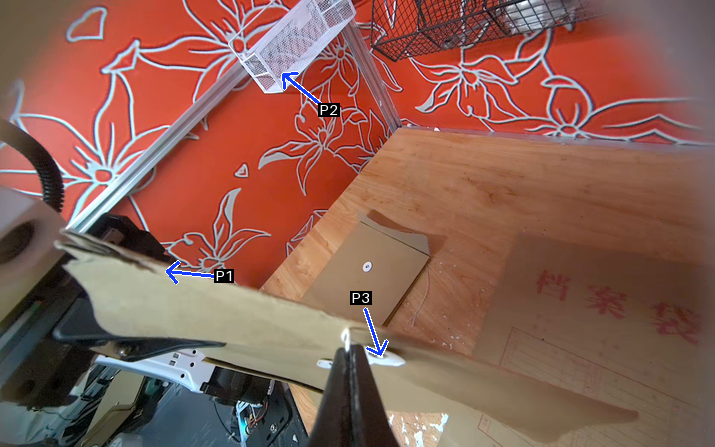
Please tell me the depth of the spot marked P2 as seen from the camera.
About 54.7 cm
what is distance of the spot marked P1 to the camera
About 8.6 cm
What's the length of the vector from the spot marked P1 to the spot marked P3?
About 8.8 cm
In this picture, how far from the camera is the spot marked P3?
About 10.9 cm
